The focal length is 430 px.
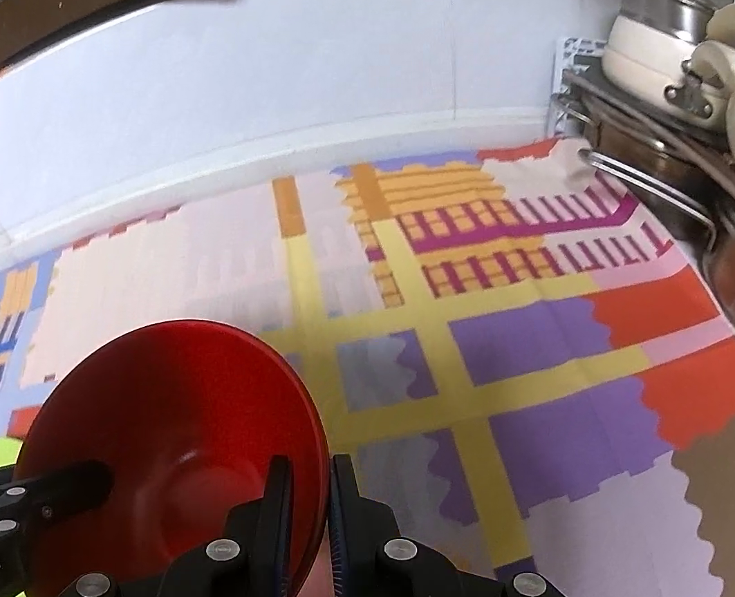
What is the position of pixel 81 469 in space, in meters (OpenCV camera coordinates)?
(-0.110, 0.064, 0.128)

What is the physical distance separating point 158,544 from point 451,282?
29.2 cm

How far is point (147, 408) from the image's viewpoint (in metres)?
0.157

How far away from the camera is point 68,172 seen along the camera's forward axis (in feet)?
1.299

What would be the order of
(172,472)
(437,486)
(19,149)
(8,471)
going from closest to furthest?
(8,471), (172,472), (437,486), (19,149)

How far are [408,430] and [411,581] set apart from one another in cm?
20.5

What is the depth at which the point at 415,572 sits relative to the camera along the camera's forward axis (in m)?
0.066

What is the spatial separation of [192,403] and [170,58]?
0.375 metres

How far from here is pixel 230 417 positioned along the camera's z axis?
160 mm

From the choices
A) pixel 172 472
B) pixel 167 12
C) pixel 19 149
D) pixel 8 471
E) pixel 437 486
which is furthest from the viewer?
pixel 19 149

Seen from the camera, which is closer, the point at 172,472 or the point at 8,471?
the point at 8,471

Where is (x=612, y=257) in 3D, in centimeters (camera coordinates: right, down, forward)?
(24.5, -4.8, 37.6)

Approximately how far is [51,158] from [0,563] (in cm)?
47.6

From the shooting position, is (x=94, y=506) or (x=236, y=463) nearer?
(x=94, y=506)

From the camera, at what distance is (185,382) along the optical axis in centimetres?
15.9

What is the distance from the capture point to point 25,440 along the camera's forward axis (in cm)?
11.9

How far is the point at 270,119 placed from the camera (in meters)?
0.439

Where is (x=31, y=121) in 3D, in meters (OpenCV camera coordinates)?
(-0.358, -0.216, 0.336)

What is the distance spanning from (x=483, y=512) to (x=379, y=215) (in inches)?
11.70

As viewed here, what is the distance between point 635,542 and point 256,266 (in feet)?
1.235

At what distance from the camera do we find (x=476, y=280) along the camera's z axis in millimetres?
357

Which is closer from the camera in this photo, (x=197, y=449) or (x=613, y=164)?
(x=197, y=449)

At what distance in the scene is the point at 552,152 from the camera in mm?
492
